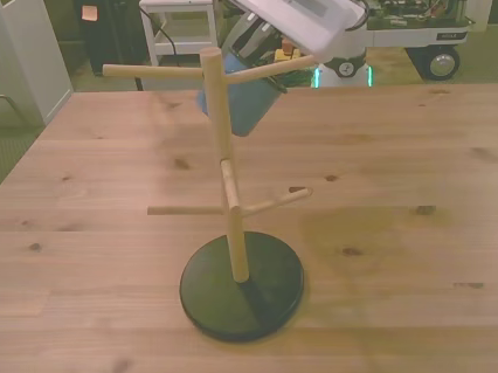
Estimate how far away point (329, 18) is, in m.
0.535
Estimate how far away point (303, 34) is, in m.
0.540
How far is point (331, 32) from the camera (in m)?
0.529
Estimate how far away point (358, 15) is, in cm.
54.1
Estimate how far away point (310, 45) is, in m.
0.535
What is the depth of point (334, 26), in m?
0.530
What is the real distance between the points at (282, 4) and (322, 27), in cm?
6.4
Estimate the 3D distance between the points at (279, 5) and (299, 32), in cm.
4.9
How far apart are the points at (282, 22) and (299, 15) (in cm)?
2.3
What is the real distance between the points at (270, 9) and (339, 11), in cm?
8.7
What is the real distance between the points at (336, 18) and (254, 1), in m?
0.112
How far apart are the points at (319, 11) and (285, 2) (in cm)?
4.5
